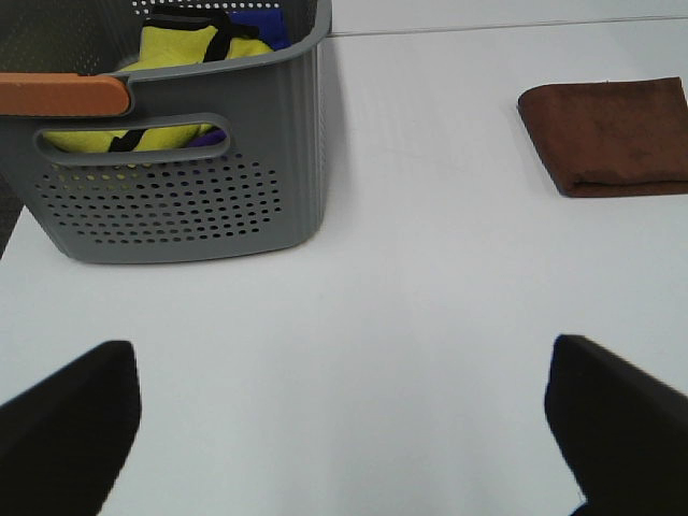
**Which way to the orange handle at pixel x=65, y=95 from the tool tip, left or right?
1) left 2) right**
1)

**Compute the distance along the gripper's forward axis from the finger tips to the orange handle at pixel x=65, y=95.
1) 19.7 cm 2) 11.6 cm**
1)

